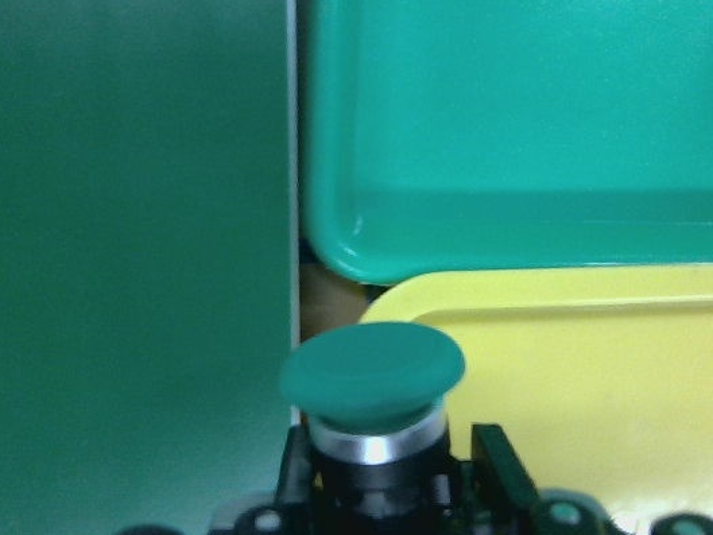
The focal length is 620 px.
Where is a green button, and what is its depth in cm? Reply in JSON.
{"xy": [363, 376], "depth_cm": 13.7}
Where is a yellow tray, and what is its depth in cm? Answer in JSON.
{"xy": [626, 379], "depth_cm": 28.0}
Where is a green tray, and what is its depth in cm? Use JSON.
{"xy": [539, 90], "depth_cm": 25.1}
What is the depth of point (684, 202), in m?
0.269
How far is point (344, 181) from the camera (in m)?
0.238
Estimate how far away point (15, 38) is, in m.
0.159
